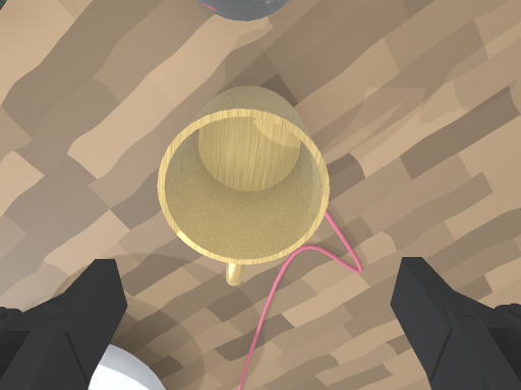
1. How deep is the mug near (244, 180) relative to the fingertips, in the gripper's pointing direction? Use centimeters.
~10.8 cm
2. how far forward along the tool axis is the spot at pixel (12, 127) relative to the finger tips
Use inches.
~4.5 in
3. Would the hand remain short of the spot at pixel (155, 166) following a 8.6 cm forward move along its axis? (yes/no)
Yes
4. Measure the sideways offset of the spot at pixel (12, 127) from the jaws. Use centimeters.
Left 16.2 cm
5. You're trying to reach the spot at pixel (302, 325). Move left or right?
Right
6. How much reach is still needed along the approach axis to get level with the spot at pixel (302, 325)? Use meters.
~0.110 m
